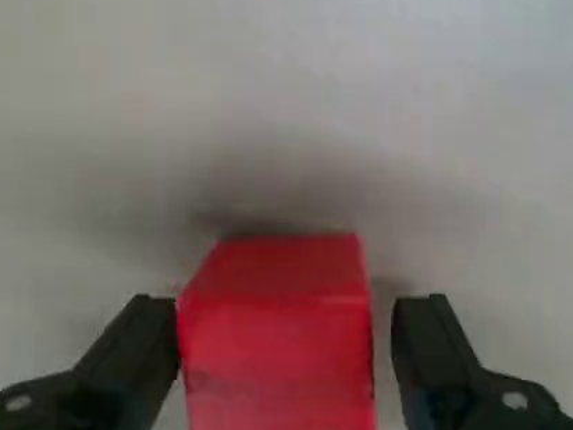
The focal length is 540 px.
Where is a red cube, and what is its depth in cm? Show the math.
Position in the image: (276, 347)
Endpoints: (182, 355), (371, 348)
Size in pixels = √((371 - 182)² + (355 - 348)²) = 189 px
True size ≈ 4.5 cm
Depth = focal length × true size / size in pixels = 540 × 4.5 / 189 = 12.9 cm
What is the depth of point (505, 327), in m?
0.182
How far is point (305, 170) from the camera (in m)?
0.176
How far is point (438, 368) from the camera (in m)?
0.110
